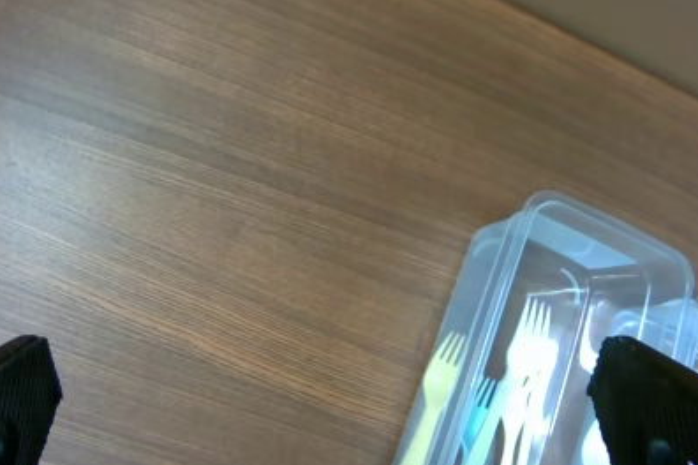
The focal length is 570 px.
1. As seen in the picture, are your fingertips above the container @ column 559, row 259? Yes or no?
No.
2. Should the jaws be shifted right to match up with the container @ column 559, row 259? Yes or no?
Yes.
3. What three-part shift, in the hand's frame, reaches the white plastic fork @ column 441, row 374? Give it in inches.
Head 3.3 inches to the right, 10.4 inches down and 9.8 inches forward.
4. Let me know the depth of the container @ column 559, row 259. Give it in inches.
About 18.5 inches.
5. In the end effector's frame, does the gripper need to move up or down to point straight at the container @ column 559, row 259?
In the end effector's frame, the vertical direction toward the container @ column 559, row 259 is down.
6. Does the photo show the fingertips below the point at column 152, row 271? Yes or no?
Yes.
